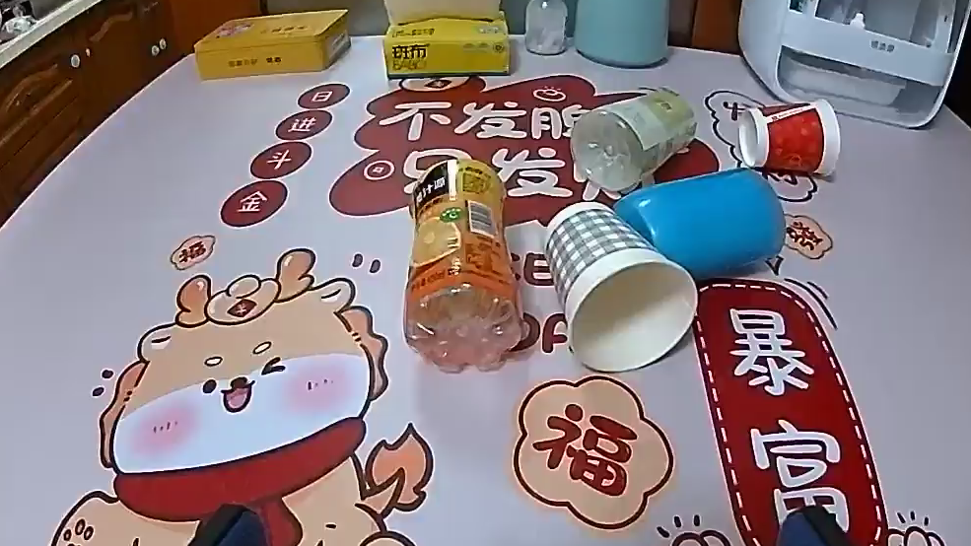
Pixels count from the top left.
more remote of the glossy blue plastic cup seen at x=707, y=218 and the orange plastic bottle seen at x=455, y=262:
The glossy blue plastic cup.
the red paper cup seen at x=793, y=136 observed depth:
46 cm.
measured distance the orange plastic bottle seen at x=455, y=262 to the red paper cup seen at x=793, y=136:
34 cm.
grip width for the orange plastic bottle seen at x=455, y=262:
5 cm.
